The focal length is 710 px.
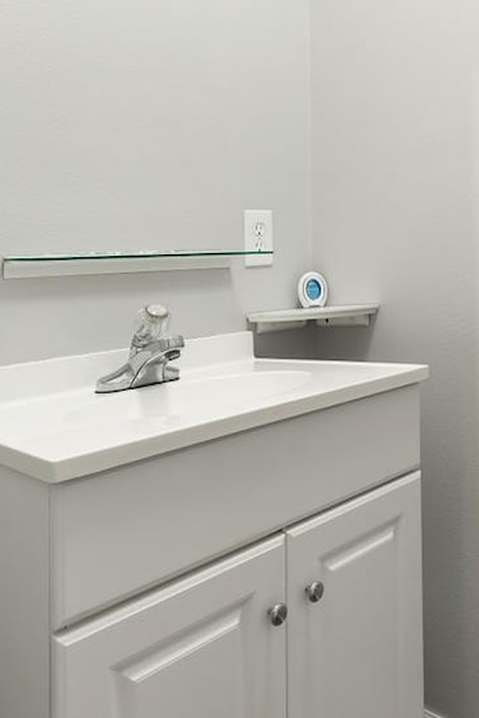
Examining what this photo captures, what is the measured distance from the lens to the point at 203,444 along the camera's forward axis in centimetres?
98

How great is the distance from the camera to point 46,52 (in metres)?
1.24

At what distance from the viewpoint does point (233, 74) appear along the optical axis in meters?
1.56

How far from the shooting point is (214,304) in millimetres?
1578

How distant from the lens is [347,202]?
1.68 m

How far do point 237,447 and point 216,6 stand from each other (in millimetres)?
1036

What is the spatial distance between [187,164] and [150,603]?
90 cm

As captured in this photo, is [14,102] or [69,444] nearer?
[69,444]

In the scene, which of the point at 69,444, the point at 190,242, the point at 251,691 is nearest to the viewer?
the point at 69,444

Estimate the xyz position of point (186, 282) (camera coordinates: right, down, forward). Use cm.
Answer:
(-11, -17, 152)

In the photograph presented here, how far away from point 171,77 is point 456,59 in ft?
2.01

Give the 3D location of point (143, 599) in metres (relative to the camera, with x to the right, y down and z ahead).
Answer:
(-0.12, 0.29, 0.95)

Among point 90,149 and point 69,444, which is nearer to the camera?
point 69,444

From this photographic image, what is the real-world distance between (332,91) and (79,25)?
67 centimetres

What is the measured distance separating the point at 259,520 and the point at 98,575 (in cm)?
27

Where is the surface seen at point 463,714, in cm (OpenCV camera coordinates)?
(48, 74, 160)

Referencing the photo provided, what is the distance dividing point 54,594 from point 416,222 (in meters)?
1.07

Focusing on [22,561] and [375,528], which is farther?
[375,528]

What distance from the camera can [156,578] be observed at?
0.95m

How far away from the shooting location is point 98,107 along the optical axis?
133cm

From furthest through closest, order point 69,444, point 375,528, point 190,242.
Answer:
1. point 190,242
2. point 375,528
3. point 69,444

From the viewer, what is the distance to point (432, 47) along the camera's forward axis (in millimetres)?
1448

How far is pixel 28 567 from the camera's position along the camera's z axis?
0.91 m
